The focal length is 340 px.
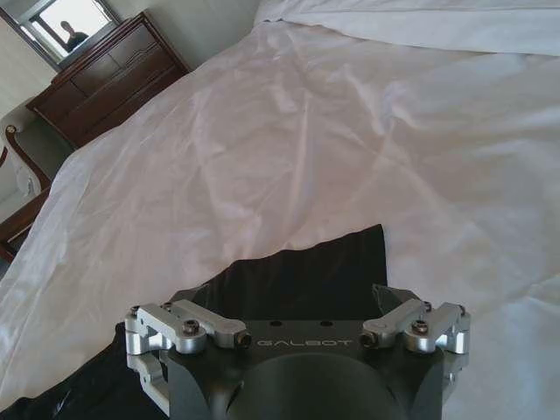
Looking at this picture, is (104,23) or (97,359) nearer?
(97,359)

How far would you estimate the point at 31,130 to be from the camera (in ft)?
8.63

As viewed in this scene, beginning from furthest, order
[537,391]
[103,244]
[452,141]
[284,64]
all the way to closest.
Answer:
1. [284,64]
2. [103,244]
3. [452,141]
4. [537,391]

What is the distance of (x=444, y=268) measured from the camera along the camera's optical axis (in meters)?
0.27

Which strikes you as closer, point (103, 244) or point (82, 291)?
point (82, 291)

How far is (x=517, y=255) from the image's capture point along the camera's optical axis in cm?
25.3

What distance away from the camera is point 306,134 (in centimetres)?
55.8

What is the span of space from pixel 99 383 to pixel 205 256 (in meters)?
0.20

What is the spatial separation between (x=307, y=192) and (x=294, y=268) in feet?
0.43

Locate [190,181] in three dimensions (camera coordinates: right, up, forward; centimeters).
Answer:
(-16.6, 5.9, 66.1)

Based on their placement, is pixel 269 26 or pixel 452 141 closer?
pixel 452 141

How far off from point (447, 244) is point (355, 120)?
0.934 ft

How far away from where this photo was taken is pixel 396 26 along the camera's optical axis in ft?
1.88

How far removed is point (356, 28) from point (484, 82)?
377 mm

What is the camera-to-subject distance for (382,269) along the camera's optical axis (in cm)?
30.3

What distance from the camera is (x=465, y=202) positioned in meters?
0.30

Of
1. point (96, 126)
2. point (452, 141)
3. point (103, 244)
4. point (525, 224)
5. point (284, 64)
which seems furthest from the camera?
point (96, 126)

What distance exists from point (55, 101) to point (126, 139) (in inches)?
78.56

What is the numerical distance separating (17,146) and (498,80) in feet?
9.80

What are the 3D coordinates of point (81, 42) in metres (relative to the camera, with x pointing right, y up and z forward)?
(-1.604, 1.398, 2.800)

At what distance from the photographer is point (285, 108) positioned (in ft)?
2.15

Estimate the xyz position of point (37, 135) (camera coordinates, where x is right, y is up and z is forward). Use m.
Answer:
(-1.895, 0.608, 2.691)

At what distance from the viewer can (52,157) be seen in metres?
2.79
